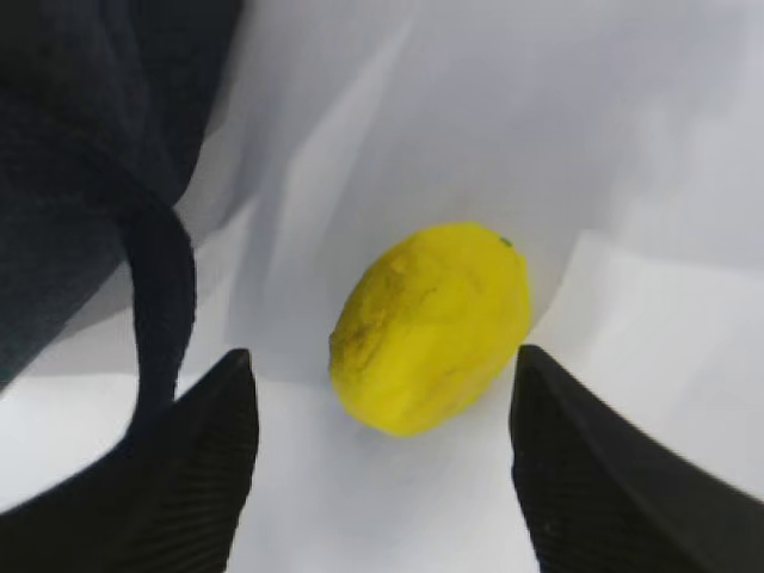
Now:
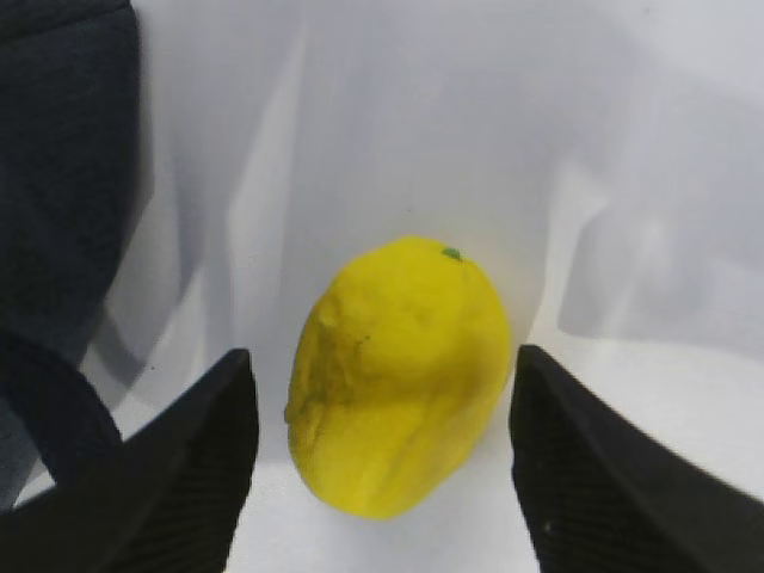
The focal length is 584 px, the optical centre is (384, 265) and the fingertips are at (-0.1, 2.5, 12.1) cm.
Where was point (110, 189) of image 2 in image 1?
[199, 112]
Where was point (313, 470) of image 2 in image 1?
[358, 386]
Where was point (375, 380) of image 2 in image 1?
[432, 324]
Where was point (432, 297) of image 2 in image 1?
[490, 271]
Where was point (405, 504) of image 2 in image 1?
[421, 428]
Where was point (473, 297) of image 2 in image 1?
[518, 278]
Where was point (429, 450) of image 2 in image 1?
[457, 389]
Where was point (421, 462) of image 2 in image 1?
[449, 397]
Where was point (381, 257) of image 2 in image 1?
[453, 231]
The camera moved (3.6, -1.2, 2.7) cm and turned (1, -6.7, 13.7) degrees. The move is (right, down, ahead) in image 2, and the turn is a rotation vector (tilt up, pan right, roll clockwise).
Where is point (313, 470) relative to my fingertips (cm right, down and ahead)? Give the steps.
Match in image 1: (358, 386)
Lens distortion: small
With the camera's turn undone = (358, 386) rotated by (-1, 6.7, -13.7) degrees = (457, 392)
Shift in x = 457 - 313 = 144 px
Pixels from centre = 457 - 384 = 73 px
Depth = (focal length * move right - pixels from centre * move ahead) / shift = (584 * 3.6 - 73 * 2.7) / 144 = (2102.4 - 197.1) / 144 = 1905.3 / 144 = 13.2 cm
Right of the camera = (x - centre x) * depth / focal length = (313 - 384) * 13.2 / 584 = -1.6 cm
Down from the camera = (y - centre y) * depth / focal length = (470 - 265) * 13.2 / 584 = 4.6 cm
From the fingertips = (right, down, depth) - fingertips = (-1.6, 4.6, 13.2) - (-0.1, 2.5, 12.1) = (-1.5, 2.1, 1.1) cm
Between the fingers? no
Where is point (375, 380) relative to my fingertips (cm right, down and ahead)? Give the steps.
Match in image 1: (432, 324)
Lens distortion: small
With the camera's turn undone = (432, 324) rotated by (-1, 6.7, -13.7) degrees = (515, 314)
Shift in x = 515 - 375 = 140 px
Pixels from centre = 515 - 384 = 131 px
Depth = (focal length * move right - pixels from centre * move ahead) / shift = (584 * 3.6 - 131 * 2.7) / 140 = (2102.4 - 353.7) / 140 = 1748.7 / 140 = 12.5 cm
Right of the camera = (x - centre x) * depth / focal length = (375 - 384) * 12.5 / 584 = -0.2 cm
Down from the camera = (y - centre y) * depth / focal length = (380 - 265) * 12.5 / 584 = 2.5 cm
From the fingertips = (right, down, depth) - fingertips = (-0.2, 2.5, 12.5) - (-0.1, 2.5, 12.1) = (-0.1, 0.0, 0.4) cm
Between the fingers? yes
